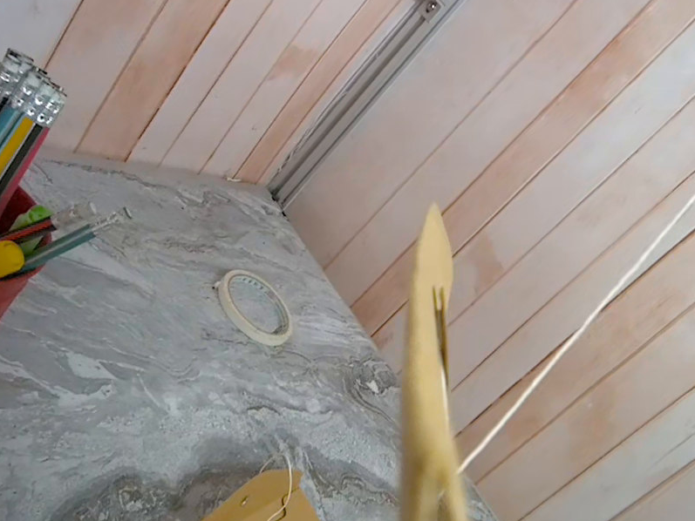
Pixel column 578, row 276 — depth, in mm? A rough figure will do. 751 mm
Tell me how far into the scene pixel column 638, row 213 sits, measured from the camera. (Unit: mm) A rough figure will do. 715 mm
Which is more close to camera, pixel column 94, row 81 or pixel column 489, row 520? Pixel column 94, row 81
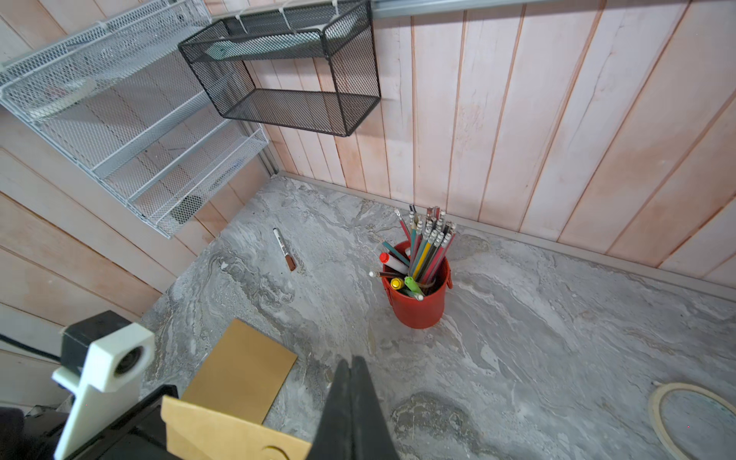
Pixel column 210, row 259 — depth, in mm? A rough figure will do. 672 mm
Tell me how far into the scene pixel column 483, row 430 sits, measured from the camera. (Unit: mm) A rough figure will do. 350 mm
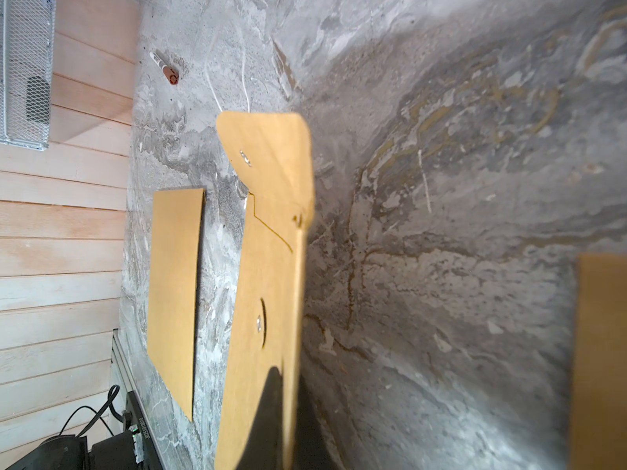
Pixel column 478, row 169 — depth, in mm? A rough figure will do. 106 mm
Tell me how far into the scene pixel column 223, row 262 sits, measured from the camera. (Unit: mm) A rough figure will do. 239 mm
